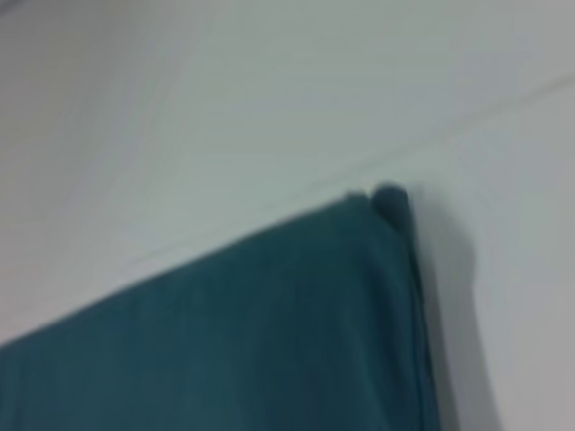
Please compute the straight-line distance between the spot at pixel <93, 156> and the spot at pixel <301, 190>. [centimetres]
24.0 centimetres
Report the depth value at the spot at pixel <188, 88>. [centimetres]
57.6 centimetres
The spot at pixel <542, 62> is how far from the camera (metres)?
0.378 metres
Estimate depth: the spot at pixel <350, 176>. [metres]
0.405 metres
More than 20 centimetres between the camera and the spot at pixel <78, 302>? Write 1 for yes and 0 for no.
1
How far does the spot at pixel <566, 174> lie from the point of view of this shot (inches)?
12.9 inches
